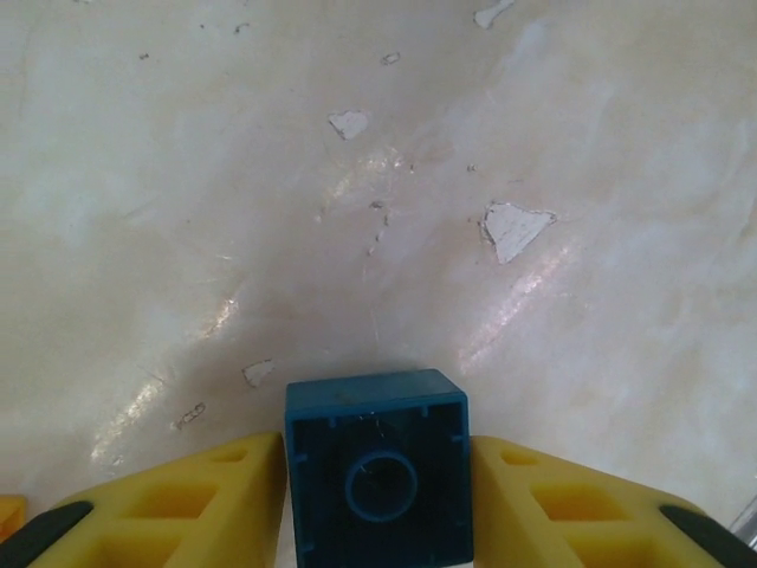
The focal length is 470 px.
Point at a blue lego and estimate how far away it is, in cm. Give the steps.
Position in the image: (376, 443)
Endpoints: (290, 477), (469, 466)
Size in the image = sqrt((469 - 290)**2 + (477 - 466)**2) = 179 px
True size ~ 3.2 cm
Distance from the camera = focal length * true size / size in the image = 470 * 3.2 / 179 = 8.4 cm
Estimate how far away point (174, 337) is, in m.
0.094
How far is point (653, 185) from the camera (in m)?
0.109
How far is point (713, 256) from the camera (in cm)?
11.4
